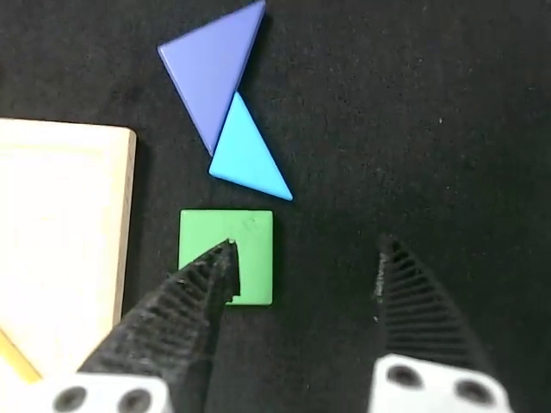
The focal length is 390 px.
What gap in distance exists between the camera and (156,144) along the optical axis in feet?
0.536

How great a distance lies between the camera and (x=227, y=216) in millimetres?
153

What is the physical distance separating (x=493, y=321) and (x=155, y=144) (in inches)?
6.20

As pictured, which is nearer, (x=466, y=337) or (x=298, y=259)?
(x=466, y=337)

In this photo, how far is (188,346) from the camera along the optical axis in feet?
0.284

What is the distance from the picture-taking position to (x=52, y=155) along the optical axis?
0.160 metres

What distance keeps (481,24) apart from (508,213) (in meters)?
0.085

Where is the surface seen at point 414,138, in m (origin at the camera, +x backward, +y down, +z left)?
(-0.168, -0.027, -0.062)

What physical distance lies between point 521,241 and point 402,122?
0.231 ft

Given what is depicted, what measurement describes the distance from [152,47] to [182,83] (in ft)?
0.084

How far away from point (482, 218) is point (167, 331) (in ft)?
0.450

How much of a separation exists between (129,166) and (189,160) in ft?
0.079

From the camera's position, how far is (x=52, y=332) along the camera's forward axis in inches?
6.03

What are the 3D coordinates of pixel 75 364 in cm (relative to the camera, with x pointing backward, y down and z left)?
(-15.2, 6.3, 7.6)

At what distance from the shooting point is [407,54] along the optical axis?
6.77 inches

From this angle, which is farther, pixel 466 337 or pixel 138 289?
pixel 138 289

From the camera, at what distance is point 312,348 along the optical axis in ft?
0.515

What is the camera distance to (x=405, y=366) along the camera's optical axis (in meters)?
0.079

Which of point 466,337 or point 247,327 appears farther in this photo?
point 247,327

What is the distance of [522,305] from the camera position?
0.162m

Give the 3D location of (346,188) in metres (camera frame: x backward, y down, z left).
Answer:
(-0.164, -0.005, -0.032)
